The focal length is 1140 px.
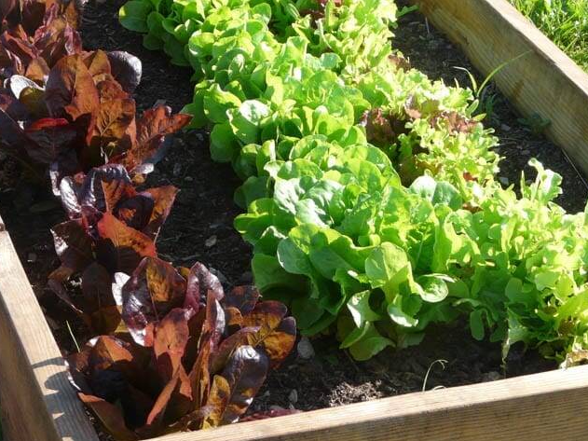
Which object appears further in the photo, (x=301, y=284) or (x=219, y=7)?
(x=219, y=7)

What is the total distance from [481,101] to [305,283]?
1286mm

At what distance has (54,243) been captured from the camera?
2.61m

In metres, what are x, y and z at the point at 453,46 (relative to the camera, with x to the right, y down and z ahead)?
(0.55, -0.60, 3.92)

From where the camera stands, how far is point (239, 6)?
3648 mm

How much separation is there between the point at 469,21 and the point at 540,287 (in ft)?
5.48

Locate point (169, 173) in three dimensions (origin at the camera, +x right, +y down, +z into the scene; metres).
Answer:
(-0.35, -0.13, 3.19)

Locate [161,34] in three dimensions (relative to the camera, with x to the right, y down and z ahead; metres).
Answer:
(-0.43, -0.61, 3.75)

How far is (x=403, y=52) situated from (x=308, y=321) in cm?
168

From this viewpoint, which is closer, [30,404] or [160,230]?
[30,404]

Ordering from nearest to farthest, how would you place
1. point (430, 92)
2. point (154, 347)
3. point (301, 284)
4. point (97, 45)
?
1. point (154, 347)
2. point (301, 284)
3. point (430, 92)
4. point (97, 45)

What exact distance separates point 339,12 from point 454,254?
4.52 ft

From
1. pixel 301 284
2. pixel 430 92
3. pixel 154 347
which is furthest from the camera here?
pixel 430 92

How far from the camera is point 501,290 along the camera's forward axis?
8.10 ft

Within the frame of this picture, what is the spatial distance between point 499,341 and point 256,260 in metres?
0.57

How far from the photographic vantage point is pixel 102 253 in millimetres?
2473

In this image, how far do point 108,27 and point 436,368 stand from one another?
205 cm

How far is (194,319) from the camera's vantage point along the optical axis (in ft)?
7.21

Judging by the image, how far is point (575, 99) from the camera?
321 centimetres

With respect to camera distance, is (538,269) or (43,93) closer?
(538,269)

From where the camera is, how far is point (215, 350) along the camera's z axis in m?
2.16

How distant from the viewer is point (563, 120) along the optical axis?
10.8 ft

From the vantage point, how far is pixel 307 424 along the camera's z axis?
2.02 metres
